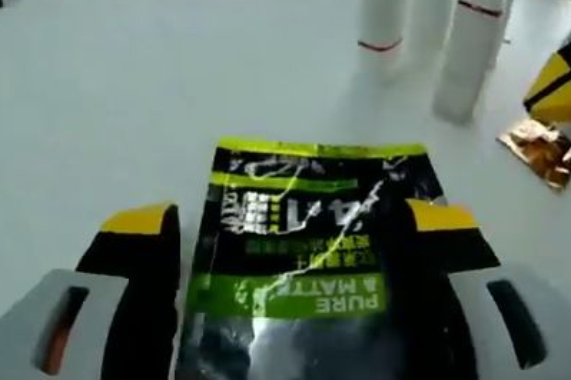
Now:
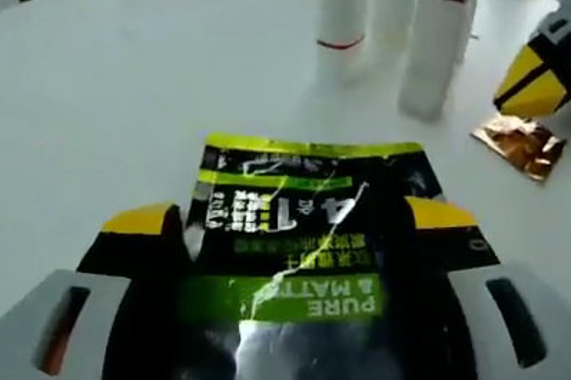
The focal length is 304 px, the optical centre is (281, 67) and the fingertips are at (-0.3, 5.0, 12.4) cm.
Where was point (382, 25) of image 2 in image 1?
[421, 27]
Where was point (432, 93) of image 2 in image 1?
[465, 97]
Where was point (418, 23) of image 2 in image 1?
[455, 28]
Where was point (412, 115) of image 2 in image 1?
[446, 117]
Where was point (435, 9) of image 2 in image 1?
[471, 20]
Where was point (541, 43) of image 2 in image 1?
[570, 52]
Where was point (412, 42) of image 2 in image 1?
[449, 43]
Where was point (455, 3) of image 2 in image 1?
[490, 17]
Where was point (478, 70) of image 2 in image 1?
[510, 73]
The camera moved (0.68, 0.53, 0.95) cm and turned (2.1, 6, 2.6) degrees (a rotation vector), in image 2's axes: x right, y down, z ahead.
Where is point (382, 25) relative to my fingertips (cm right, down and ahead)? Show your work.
Match in image 1: (421, 27)
Lens distortion: too large to triangulate
Depth by eye ≈ 28.9 cm
Right of the camera ≈ 10.1 cm
Down from the camera ≈ -4.3 cm
From the fingertips = (right, down, depth) - fingertips = (10.1, -4.3, 28.9) - (-0.3, 5.0, 12.4) = (10.4, -9.3, 16.5) cm
Would the fingertips close on that exact spot? no
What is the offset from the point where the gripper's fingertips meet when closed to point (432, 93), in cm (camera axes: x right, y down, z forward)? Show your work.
Match in image 1: (465, 97)
Lens distortion: too large to triangulate
Depth by eye ≈ 17.3 cm
Right of the camera ≈ 9.5 cm
Down from the camera ≈ 1.6 cm
From the fingertips = (right, down, depth) - fingertips = (9.5, 1.6, 17.3) - (-0.3, 5.0, 12.4) = (9.8, -3.4, 4.9) cm
Would the fingertips close on that exact spot? no
